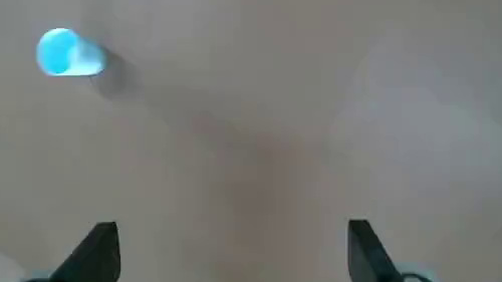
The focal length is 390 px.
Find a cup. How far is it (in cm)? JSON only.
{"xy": [66, 55], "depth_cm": 64.2}
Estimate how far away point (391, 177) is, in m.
0.567
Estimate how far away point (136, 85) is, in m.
0.678
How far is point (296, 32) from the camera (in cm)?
61.9
